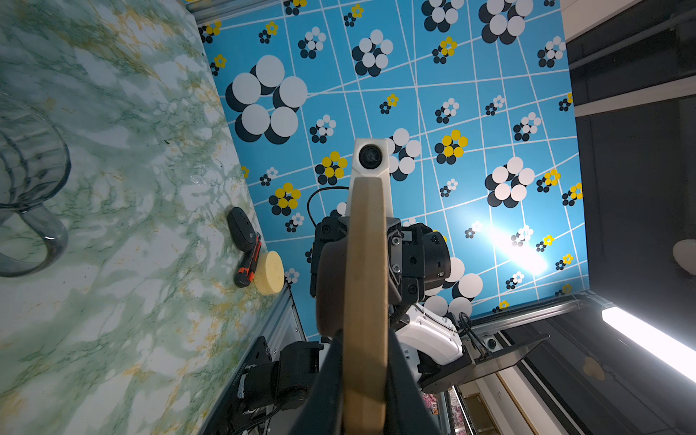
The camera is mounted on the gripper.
- Which is the more faraway one, the spot at pixel [474, 250] or the spot at pixel [437, 265]?
a. the spot at pixel [474, 250] b. the spot at pixel [437, 265]
- a
- Of the spot at pixel [109, 386] and the spot at pixel [473, 324], which is a longer way from the camera?
a. the spot at pixel [473, 324] b. the spot at pixel [109, 386]
- a
- I'd like to know the distance between the spot at pixel [473, 324] and the spot at pixel [437, 265].
a. 109cm b. 62cm c. 194cm d. 344cm
- b
- What is the direct line distance between the spot at pixel [390, 75] and the spot at pixel [96, 402]?
a. 76cm b. 41cm
- a
- depth from camera for the spot at pixel [96, 402]
a. 24cm b. 16cm
- a
- Camera-to-spot at pixel [491, 106] range?
a. 33cm b. 149cm c. 15cm d. 70cm
- d
